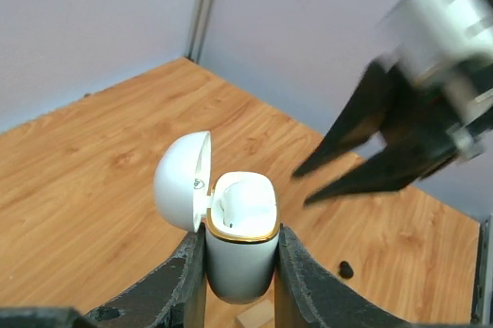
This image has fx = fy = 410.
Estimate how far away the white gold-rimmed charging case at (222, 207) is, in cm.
12.4
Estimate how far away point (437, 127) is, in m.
0.234
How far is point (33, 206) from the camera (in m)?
0.512
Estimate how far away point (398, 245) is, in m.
0.662
